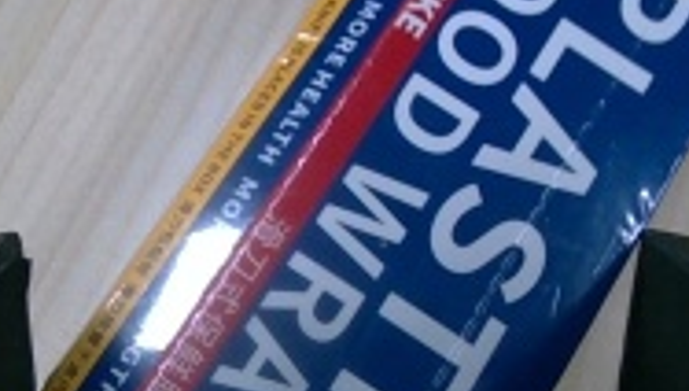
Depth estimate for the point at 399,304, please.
approximately 99 millimeters

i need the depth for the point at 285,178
approximately 100 millimeters

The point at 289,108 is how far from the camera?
approximately 104 millimeters

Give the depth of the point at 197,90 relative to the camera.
approximately 156 millimeters

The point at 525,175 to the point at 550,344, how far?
approximately 22 millimeters

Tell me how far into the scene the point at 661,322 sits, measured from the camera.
approximately 97 millimeters

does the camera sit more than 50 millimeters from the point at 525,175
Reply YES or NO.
YES

